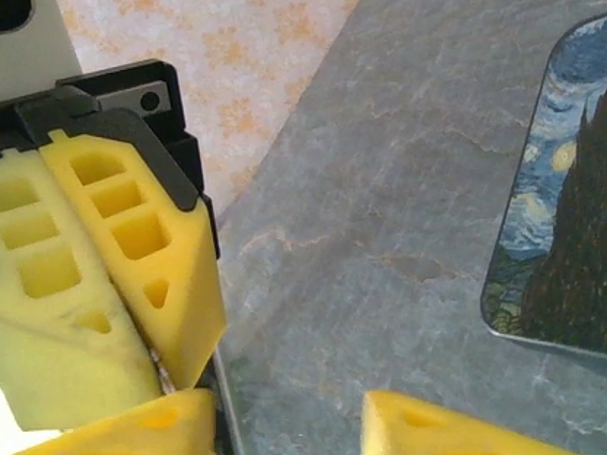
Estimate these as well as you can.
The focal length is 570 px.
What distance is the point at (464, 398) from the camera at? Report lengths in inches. 11.6
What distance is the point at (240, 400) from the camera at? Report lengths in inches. 19.4
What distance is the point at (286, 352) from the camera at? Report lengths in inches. 18.1
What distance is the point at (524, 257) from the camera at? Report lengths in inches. 7.9
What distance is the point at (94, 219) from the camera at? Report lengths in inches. 4.5
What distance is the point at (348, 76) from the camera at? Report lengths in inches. 22.9
